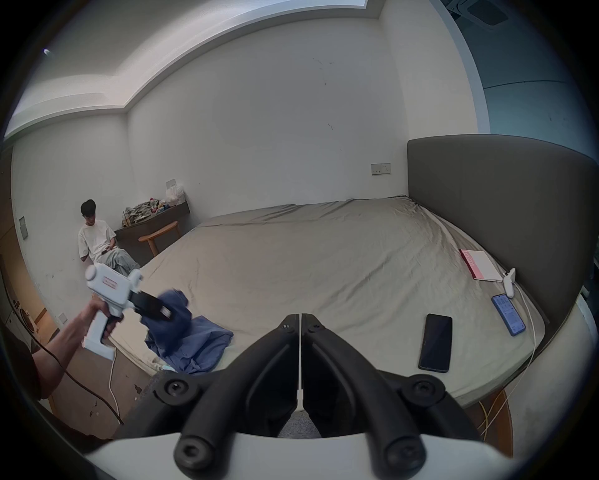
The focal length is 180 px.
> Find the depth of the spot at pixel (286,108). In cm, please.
approx. 122.6 cm
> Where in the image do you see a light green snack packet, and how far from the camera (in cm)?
I can't answer that: there isn't a light green snack packet in the photo.
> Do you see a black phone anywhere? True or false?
true
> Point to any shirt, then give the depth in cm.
(191,340), 35.1 cm
